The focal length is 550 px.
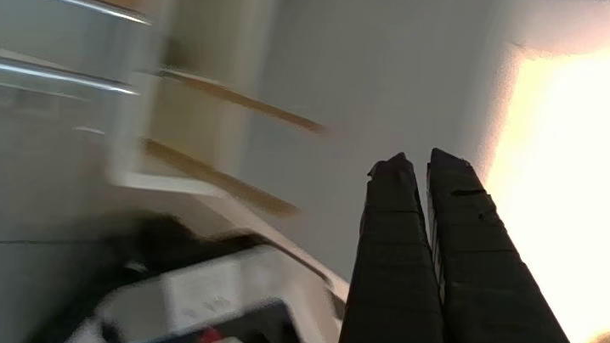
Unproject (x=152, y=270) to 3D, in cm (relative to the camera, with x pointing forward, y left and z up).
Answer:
(79.2, 20.9, -13.8)

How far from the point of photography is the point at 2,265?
0.883 m

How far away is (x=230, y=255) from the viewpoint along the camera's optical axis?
2.749 ft

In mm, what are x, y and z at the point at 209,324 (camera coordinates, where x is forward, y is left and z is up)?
(828, 140, -227)

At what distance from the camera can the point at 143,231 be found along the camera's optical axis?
3.186ft

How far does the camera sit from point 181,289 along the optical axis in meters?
0.782

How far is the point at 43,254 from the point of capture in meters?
0.908

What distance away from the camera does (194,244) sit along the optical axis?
875 mm

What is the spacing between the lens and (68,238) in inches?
36.05

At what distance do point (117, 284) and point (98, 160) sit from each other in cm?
22.9

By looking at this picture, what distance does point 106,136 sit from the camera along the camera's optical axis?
2.935ft

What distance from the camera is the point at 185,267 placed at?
0.805m

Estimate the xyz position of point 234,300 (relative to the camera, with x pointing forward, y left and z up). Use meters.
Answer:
(0.833, 0.104, -0.192)
